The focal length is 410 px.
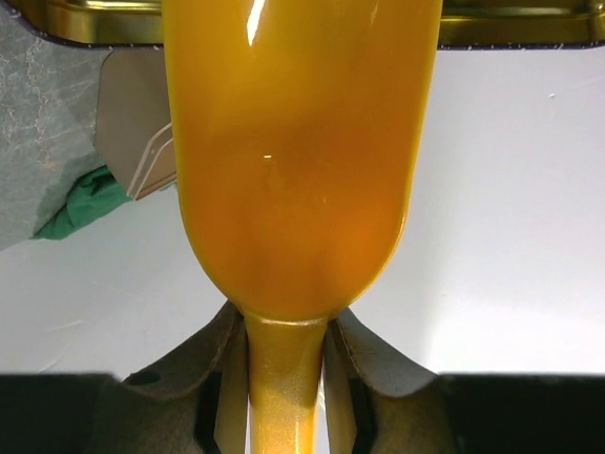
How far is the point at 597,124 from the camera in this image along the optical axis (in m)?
0.425

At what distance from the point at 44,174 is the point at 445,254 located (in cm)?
49.6

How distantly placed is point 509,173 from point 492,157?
29 millimetres

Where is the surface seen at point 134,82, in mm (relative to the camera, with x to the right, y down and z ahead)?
(-97, -84, 233)

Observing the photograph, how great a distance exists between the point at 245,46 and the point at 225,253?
4.7 centimetres

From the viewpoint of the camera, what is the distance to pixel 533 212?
19.59 inches

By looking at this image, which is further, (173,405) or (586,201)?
(586,201)

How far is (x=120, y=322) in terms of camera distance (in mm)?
636

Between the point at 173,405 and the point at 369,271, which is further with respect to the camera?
the point at 369,271

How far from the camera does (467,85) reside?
46.8 centimetres

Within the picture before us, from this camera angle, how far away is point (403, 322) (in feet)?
2.235

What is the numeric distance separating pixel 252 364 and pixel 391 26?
9.0 centimetres

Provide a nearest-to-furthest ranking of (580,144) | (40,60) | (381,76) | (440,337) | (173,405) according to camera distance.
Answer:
(173,405) → (381,76) → (40,60) → (580,144) → (440,337)

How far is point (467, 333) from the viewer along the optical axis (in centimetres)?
62.5

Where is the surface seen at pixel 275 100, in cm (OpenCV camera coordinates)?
(-0.5, -2.6, 8.3)

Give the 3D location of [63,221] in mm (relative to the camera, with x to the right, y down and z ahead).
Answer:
(-300, -7, 504)

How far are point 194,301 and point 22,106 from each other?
549 millimetres

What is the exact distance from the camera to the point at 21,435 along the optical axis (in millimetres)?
29

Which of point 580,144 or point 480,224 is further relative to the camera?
point 480,224

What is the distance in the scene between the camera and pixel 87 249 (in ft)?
2.089

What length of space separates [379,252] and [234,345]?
0.134ft

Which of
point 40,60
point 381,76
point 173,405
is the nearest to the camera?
point 173,405

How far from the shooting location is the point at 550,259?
1.681 ft
